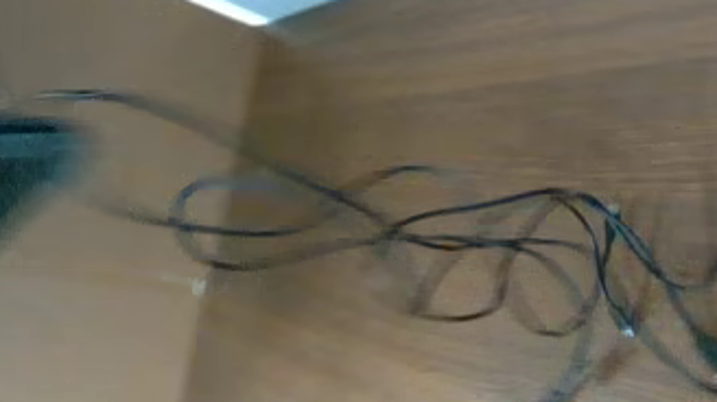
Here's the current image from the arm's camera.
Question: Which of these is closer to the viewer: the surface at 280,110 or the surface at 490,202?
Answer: surface at 490,202

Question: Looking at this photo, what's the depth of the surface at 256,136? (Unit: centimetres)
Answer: 107.6

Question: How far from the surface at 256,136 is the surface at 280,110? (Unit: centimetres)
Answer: 6.9

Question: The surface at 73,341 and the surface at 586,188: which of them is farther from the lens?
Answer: surface at 73,341

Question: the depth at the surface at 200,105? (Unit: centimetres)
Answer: 109.8

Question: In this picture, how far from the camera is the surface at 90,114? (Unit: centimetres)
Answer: 101.8

